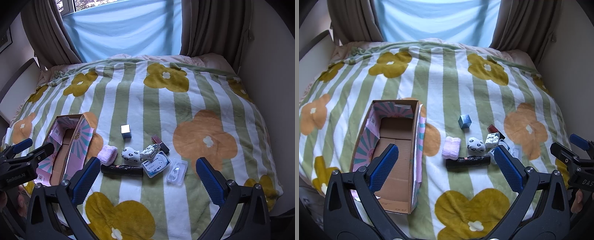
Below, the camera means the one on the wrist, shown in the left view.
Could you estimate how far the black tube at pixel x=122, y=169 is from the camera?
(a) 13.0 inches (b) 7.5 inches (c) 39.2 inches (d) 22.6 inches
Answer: a
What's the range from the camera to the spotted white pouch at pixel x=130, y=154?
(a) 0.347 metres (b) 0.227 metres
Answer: a
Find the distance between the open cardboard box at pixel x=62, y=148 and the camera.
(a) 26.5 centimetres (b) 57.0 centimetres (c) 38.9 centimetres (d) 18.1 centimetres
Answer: c
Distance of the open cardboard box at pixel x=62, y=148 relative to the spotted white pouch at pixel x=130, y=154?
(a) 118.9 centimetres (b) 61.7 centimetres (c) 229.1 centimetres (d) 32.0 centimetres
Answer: d
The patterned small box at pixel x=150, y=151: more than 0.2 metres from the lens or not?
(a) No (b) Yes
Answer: b
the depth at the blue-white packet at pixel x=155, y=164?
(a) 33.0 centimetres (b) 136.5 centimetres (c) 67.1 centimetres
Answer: a
